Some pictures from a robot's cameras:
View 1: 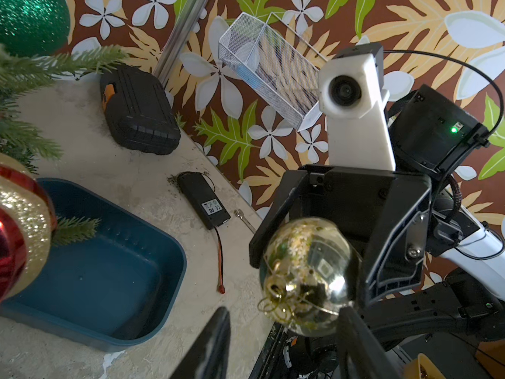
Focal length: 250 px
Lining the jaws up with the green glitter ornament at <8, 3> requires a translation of sixteen centimetres to the left and eleven centimetres up.
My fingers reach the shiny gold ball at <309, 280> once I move one centimetre to the right, zero centimetres up and two centimetres forward.
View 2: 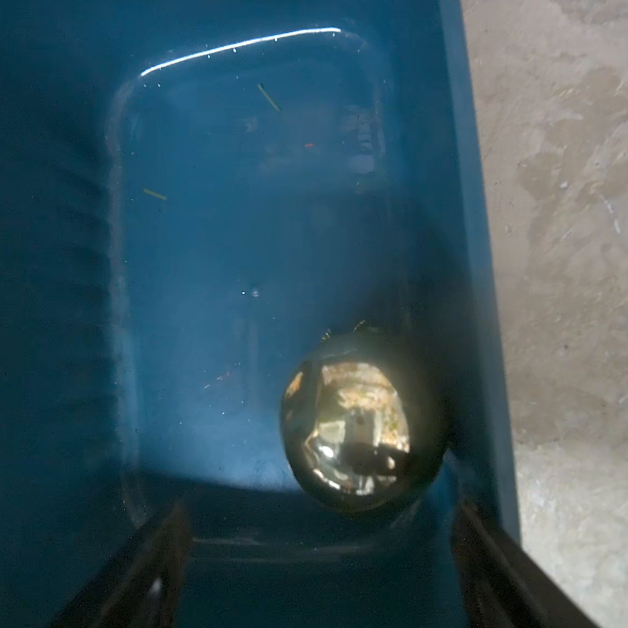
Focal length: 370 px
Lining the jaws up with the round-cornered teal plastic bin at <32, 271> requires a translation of eleven centimetres to the left and four centimetres up.
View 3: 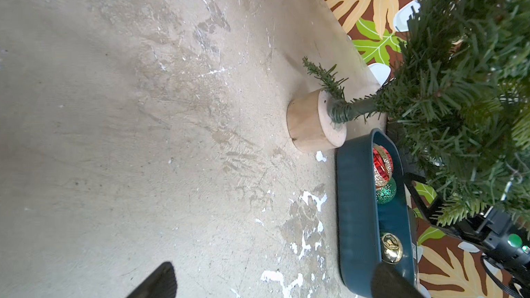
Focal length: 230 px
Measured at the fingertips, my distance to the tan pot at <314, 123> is twenty centimetres.
